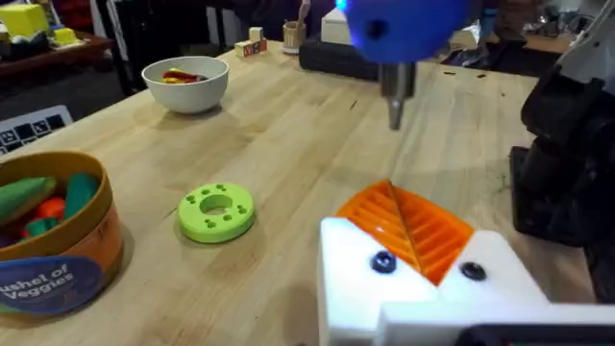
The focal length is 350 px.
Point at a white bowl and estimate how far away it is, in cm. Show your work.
Pixel: (193, 97)
Opposite edges: (147, 85), (227, 85)
Apparent size = 227 - 147 = 80 px
Physical size ≈ 13.1 cm
Distance = focal length × physical size / apparent size = 350 × 13.1 / 80 = 57.3 cm
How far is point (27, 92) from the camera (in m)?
3.040
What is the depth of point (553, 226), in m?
0.395
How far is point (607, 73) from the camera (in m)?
0.333
